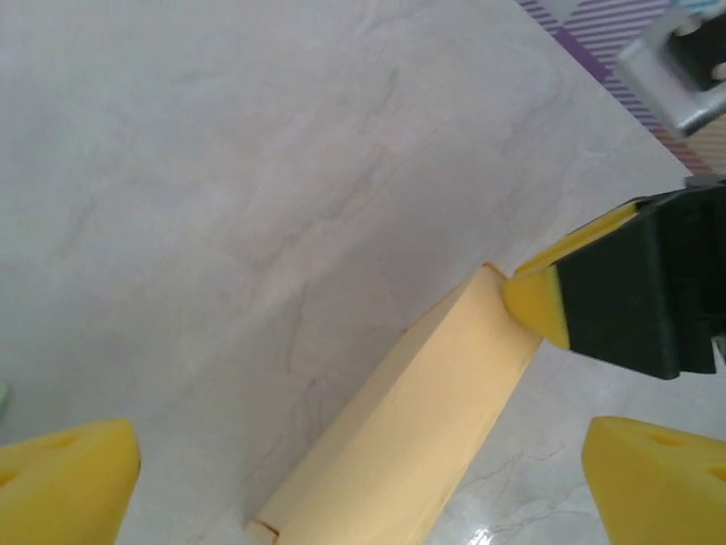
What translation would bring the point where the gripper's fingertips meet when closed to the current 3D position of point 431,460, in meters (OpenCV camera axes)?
(0.026, 0.032, 0.067)

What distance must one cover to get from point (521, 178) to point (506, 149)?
33mm

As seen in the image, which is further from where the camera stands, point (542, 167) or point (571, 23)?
point (571, 23)

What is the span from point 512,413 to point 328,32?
0.358m

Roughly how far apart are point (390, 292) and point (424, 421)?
0.149 meters

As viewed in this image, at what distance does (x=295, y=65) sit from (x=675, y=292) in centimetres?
33.0

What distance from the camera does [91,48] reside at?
322mm

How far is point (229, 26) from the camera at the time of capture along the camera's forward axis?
0.372 metres

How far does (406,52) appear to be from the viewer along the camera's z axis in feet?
1.399

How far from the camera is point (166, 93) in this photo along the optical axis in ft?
1.064

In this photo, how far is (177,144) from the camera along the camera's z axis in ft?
1.012

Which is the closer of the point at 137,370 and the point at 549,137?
the point at 137,370

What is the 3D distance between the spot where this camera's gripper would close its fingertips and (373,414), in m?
0.070

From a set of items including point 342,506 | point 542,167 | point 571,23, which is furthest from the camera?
point 571,23

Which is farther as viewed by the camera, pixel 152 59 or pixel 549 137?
pixel 549 137

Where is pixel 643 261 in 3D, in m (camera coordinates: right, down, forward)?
(0.098, -0.004, 0.151)

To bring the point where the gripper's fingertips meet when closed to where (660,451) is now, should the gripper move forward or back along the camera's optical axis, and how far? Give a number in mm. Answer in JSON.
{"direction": "back", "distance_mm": 20}

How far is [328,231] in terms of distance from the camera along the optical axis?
31.5cm

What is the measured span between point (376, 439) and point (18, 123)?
0.298m

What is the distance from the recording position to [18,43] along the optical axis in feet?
1.003

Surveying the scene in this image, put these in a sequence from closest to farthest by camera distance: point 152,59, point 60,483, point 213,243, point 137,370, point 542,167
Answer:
point 60,483, point 137,370, point 213,243, point 152,59, point 542,167

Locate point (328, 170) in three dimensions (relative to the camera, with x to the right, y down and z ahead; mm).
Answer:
(-21, -78, 337)

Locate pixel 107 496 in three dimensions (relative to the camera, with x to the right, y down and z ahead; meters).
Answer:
(-0.047, 0.042, 0.083)

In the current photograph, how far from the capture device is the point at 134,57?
12.98 inches

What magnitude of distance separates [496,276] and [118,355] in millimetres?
203

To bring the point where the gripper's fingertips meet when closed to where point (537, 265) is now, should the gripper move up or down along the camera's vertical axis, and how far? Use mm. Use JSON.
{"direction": "up", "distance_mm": 39}

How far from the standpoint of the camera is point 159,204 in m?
0.285
